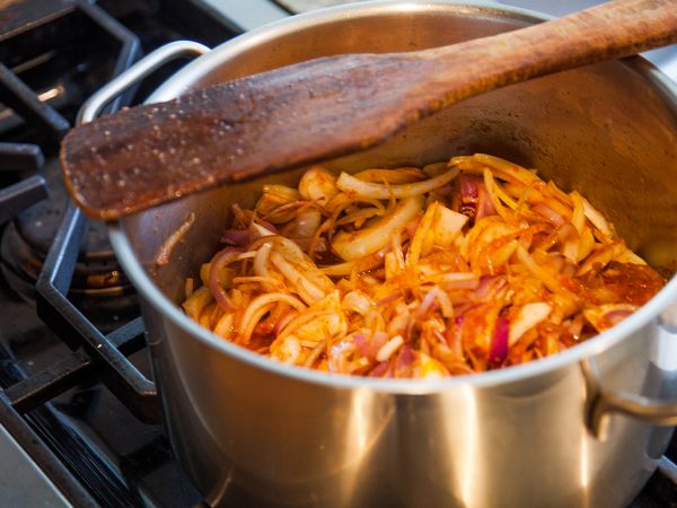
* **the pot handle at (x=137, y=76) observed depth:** 22.3in
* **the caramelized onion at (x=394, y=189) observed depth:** 25.5in
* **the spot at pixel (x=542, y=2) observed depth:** 29.3in
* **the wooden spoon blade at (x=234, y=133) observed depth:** 21.1in
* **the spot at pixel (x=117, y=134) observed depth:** 20.9in
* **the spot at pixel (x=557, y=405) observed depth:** 19.2in
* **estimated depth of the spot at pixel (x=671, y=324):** 19.7in
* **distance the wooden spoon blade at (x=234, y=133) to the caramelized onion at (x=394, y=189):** 5.2in
